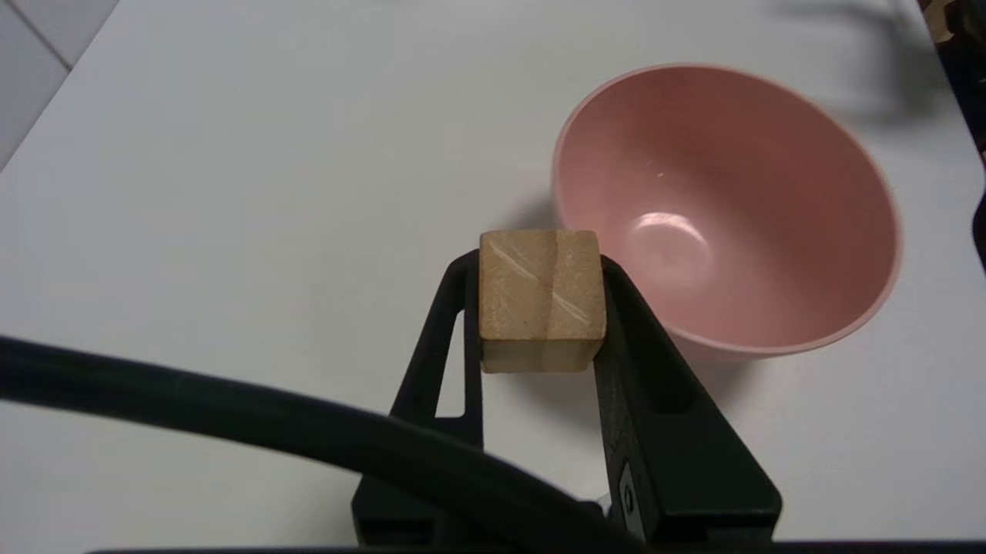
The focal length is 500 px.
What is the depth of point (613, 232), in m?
0.28
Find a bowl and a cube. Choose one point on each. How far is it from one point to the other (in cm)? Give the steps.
Bowl: pixel (723, 208), depth ≈ 27.6 cm
Cube: pixel (541, 296), depth ≈ 12.5 cm
Offset in the image plane ≈ 12.5 cm
Depth offset = 27.6 - 12.5 = 15.1 cm
Distance = sqrt(offset in the image plane^2 + depth offset^2) = sqrt(12.5^2 + 15.1^2) = 19.6 cm
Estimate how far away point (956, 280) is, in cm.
27.6
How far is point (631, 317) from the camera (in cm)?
11.5
